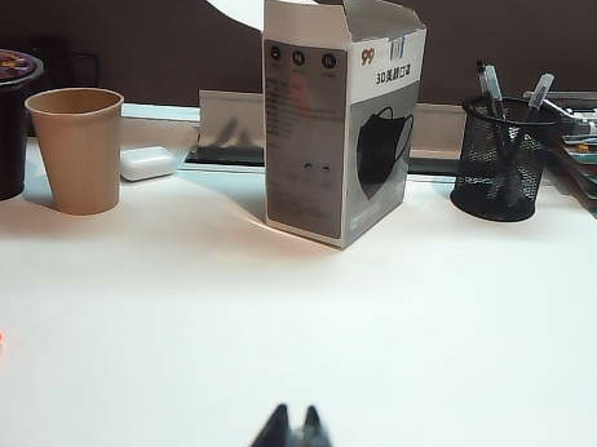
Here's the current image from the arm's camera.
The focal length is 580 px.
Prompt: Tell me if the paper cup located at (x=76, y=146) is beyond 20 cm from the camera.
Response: Yep

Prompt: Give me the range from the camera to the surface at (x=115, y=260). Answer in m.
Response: 0.465

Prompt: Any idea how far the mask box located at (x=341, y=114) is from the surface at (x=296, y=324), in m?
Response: 0.157

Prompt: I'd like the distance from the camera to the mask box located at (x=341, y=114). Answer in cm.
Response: 43.4

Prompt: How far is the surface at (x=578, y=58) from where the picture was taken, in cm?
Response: 68.8

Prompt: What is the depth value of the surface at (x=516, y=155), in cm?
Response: 52.1

